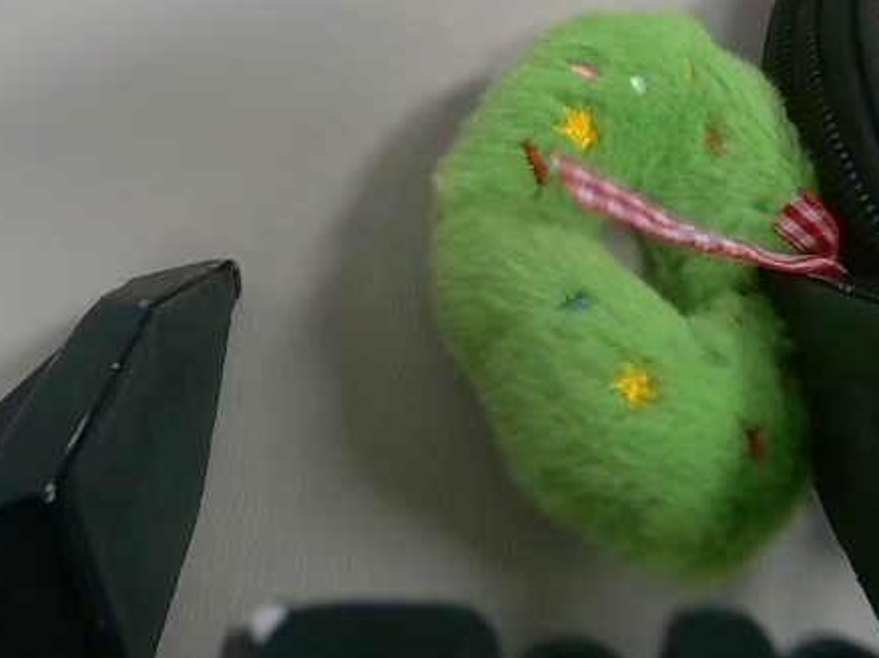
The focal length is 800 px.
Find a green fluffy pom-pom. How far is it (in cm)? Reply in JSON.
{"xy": [641, 398], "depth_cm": 8.6}
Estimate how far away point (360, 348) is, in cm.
10.7
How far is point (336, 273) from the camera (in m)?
0.110
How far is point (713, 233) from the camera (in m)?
0.101
